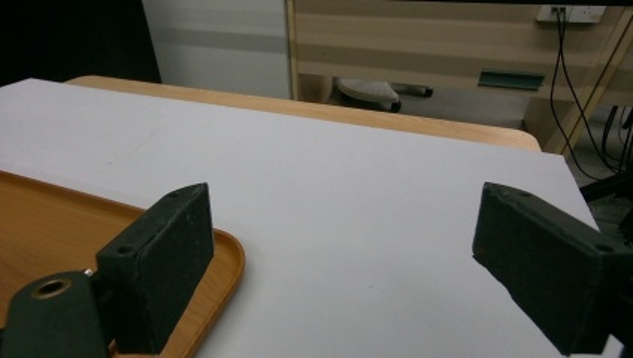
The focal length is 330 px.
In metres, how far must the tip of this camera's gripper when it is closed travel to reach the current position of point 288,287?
0.116

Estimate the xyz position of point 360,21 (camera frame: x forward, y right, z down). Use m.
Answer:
(1.252, 0.173, -0.610)

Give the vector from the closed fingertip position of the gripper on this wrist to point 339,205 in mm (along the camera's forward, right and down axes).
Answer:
(160, 11, 16)

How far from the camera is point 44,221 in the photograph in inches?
10.11

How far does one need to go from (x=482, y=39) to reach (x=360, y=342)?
4.134 feet

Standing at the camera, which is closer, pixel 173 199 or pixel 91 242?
pixel 173 199

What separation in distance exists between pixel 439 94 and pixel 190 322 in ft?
6.985

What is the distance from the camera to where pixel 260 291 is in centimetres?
20.5

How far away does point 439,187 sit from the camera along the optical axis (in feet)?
0.953

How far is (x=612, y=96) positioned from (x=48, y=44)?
192.7cm

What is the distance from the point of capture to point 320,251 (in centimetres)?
23.1

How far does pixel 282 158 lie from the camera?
1.097ft

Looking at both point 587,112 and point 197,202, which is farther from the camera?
point 587,112

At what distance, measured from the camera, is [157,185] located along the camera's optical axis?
299mm

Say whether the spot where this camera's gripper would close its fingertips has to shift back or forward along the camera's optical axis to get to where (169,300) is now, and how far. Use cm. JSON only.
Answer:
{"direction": "back", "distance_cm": 4.0}

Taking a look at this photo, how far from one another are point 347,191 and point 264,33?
4.232 ft

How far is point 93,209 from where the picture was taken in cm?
26.5

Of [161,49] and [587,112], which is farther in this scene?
[161,49]

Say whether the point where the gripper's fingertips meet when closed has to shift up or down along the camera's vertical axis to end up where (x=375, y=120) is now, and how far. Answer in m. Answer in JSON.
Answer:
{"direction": "up", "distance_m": 0.088}

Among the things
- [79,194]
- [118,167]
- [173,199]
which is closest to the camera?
[173,199]

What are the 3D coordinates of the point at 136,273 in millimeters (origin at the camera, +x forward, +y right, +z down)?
(61, -34, 18)

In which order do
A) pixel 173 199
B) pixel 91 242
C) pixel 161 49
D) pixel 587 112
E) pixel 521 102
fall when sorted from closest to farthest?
pixel 173 199 → pixel 91 242 → pixel 587 112 → pixel 161 49 → pixel 521 102

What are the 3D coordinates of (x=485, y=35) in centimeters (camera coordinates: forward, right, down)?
(112.6, 59.6, -50.4)

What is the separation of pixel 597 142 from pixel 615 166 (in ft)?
0.583

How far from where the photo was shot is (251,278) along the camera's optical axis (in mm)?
213

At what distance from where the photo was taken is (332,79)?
6.546ft

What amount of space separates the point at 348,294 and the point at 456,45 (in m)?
1.233
